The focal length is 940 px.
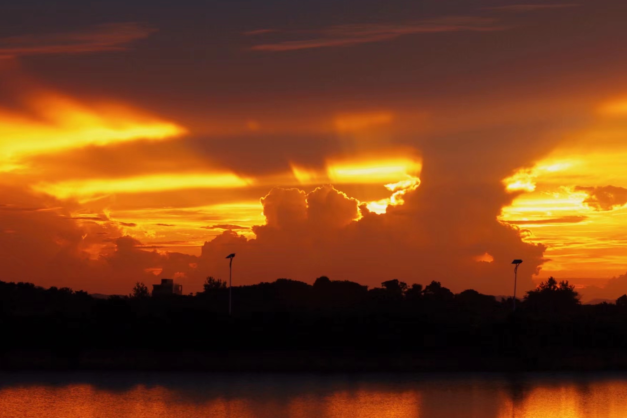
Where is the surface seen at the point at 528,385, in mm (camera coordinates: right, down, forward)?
(16159, 13273, 70080)

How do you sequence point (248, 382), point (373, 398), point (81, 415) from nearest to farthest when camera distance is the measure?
point (81, 415) < point (373, 398) < point (248, 382)

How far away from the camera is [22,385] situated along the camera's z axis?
220 ft

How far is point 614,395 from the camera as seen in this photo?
2461 inches

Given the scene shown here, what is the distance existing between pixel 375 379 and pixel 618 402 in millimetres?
23107

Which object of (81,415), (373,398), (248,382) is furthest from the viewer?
(248,382)

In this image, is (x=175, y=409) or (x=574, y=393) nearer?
(x=175, y=409)

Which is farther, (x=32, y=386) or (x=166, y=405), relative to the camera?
(x=32, y=386)

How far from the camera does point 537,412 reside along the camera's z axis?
51102 millimetres

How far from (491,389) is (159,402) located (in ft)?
78.9

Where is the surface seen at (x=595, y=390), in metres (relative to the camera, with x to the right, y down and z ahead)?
(19.99, 12.89, 65.88)

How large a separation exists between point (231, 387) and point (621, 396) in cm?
2693

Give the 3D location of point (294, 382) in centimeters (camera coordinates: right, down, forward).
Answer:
(-145, 1333, 7231)

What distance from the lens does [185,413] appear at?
1957 inches

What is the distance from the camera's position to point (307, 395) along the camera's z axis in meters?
61.2

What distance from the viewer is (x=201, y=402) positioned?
5587 centimetres

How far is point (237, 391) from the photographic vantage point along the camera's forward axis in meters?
63.9

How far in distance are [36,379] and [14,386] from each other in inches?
240

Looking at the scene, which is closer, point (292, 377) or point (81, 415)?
point (81, 415)

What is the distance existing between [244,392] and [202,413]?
13.8m

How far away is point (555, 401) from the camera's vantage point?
57553mm

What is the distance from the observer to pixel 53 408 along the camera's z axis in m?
52.0

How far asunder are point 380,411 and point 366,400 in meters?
6.41
